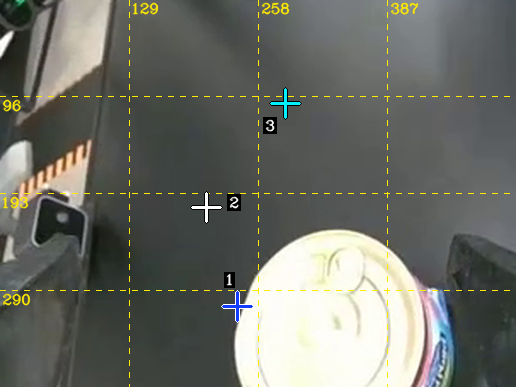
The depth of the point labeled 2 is 359 millimeters.
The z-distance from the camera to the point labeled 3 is 354 millimeters.
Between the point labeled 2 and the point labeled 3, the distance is 83 millimeters.
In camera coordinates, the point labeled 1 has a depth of 311 millimeters.
